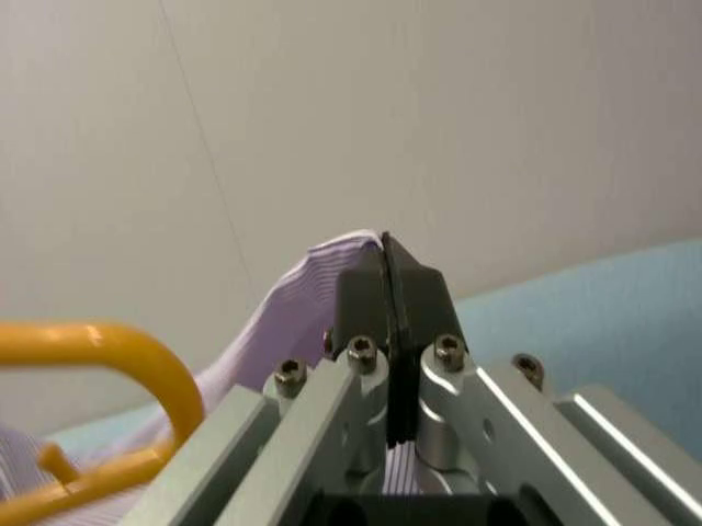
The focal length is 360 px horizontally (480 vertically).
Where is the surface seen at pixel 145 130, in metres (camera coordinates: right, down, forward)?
(-0.334, -0.167, 0.582)

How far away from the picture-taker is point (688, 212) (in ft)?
1.384

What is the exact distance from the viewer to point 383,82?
1.502ft

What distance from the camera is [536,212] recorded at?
43.1 cm

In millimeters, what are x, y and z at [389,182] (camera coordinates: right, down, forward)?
(58, -85, 483)

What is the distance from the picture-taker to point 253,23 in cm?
49.2

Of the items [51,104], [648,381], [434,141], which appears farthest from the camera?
[51,104]

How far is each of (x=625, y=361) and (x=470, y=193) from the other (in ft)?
0.693

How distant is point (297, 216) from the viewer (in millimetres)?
537

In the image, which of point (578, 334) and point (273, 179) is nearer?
point (578, 334)

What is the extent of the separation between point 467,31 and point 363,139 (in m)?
0.158

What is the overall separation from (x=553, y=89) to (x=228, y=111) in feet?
1.428

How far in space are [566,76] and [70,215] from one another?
820 mm

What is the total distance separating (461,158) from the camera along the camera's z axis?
44.6 cm

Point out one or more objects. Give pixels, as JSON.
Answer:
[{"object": "yellow hook", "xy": [144, 355]}]

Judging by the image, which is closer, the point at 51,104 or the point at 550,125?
the point at 550,125

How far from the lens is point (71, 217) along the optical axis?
66.4cm

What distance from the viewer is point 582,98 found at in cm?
39.6
